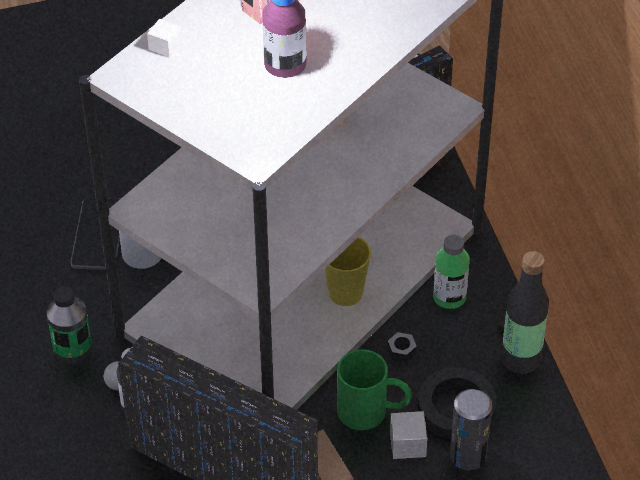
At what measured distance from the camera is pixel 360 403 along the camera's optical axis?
2.69m

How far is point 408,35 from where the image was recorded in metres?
2.50

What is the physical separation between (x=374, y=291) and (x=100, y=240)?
0.45 m

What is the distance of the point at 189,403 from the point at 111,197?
23.69 inches

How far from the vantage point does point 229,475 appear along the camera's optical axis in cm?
262.2

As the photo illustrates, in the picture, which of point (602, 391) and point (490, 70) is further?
point (602, 391)

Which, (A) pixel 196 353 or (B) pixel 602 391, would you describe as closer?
(A) pixel 196 353

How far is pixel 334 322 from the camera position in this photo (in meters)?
2.85

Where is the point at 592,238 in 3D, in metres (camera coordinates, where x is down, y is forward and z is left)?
(-0.003, 3.159, -0.459)

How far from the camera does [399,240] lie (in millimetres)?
2958

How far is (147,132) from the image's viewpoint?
3138mm

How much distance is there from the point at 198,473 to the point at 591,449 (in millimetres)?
570

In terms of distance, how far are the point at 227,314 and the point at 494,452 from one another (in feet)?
1.52

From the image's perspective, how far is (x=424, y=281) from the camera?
2922 mm

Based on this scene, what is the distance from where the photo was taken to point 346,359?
8.900 ft

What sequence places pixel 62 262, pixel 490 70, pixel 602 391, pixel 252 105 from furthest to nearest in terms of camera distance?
1. pixel 602 391
2. pixel 62 262
3. pixel 490 70
4. pixel 252 105

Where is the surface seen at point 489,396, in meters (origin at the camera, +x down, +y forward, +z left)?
(0.230, 2.752, -0.249)
